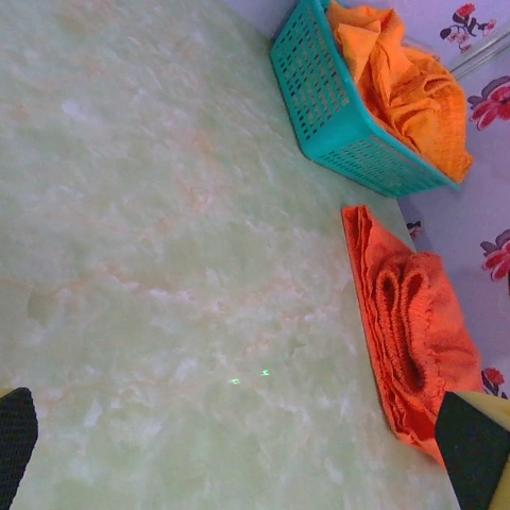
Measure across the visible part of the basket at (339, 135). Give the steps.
Real span ≈ 32.3 cm
Edges: (283, 29), (398, 195)
Span in the image = √((398 − 283)² + (195 − 29)²) = 202 px
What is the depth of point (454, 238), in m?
0.757
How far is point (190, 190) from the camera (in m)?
0.364
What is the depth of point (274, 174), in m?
0.481
